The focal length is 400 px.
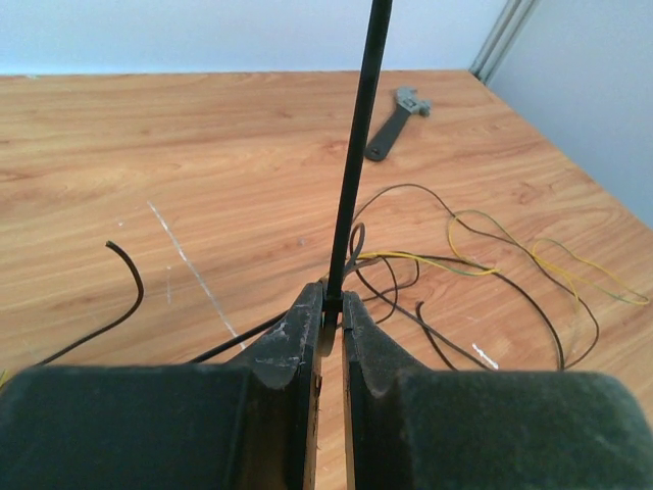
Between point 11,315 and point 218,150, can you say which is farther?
point 218,150

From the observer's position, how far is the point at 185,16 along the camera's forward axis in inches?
16.43

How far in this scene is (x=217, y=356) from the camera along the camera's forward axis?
0.254m

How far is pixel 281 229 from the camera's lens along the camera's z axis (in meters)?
0.338

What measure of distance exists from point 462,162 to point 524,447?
0.495m

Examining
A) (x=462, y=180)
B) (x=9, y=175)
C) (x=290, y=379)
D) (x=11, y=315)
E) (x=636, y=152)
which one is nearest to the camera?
(x=290, y=379)

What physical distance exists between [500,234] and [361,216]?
15.6 cm

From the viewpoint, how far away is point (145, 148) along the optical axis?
1.156 ft

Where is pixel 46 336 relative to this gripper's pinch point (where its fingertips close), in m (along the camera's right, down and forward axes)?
(-0.168, 0.033, 0.083)

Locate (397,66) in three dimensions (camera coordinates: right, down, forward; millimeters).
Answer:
(101, -285, 621)

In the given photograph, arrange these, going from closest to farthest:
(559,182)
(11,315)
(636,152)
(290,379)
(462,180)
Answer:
1. (290,379)
2. (11,315)
3. (462,180)
4. (559,182)
5. (636,152)

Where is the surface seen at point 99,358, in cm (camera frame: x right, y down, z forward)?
(-13.8, 6.5, 23.3)

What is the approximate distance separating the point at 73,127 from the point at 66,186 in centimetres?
7.5

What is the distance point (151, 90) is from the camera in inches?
15.97

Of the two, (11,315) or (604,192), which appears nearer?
(11,315)

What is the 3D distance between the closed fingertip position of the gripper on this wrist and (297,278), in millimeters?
163

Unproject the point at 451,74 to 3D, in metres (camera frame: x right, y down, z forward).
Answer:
(0.197, -0.290, 0.657)

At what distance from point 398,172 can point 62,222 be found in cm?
31.4

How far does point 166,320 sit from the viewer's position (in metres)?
0.260

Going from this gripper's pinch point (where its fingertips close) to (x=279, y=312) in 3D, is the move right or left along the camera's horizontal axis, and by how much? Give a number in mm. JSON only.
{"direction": "left", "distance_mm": 38}

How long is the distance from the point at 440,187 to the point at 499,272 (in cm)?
11.7

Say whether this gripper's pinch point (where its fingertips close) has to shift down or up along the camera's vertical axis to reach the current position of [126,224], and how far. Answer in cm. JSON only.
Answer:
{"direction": "up", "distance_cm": 3.7}

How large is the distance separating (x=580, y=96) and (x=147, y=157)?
0.629 m

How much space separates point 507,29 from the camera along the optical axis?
0.667m

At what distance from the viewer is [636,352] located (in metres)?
0.362

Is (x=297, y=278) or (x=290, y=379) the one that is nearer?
(x=290, y=379)

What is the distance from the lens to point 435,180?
447 mm
